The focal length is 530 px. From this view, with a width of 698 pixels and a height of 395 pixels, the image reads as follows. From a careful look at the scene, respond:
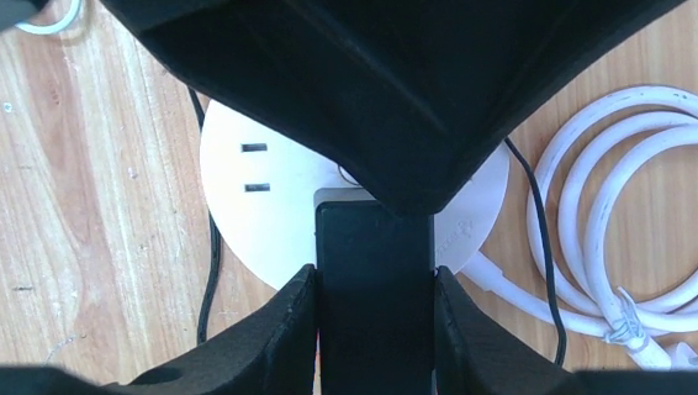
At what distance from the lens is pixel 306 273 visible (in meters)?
0.136

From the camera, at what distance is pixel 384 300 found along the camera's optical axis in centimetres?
13.2

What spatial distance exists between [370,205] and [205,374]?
64mm

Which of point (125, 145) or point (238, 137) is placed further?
point (125, 145)

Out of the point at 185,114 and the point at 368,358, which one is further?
the point at 185,114

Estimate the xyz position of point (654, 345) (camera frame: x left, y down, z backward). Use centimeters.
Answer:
(-12.2, 5.9, -19.9)

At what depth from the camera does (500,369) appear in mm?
75

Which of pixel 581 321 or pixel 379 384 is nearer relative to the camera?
pixel 379 384

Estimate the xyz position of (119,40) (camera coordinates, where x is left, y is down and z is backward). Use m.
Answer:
(0.079, -0.054, -0.193)

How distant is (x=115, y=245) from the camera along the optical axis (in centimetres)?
20.2

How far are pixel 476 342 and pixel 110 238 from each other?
0.514 ft

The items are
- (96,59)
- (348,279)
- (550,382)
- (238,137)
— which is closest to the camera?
(550,382)

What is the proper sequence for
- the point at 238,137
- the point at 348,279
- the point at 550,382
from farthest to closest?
the point at 238,137, the point at 348,279, the point at 550,382

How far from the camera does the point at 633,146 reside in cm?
20.6

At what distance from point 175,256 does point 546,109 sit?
152mm

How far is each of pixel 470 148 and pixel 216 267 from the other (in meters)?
0.133

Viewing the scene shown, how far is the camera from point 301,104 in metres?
0.093

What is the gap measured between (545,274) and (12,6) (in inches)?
7.77

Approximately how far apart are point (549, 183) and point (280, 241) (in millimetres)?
106

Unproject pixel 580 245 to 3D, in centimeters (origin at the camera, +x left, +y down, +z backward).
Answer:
(-9.5, 1.9, -20.9)

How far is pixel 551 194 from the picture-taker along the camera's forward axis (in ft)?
0.679

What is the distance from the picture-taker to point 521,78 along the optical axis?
7.9 cm

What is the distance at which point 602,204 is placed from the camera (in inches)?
7.64
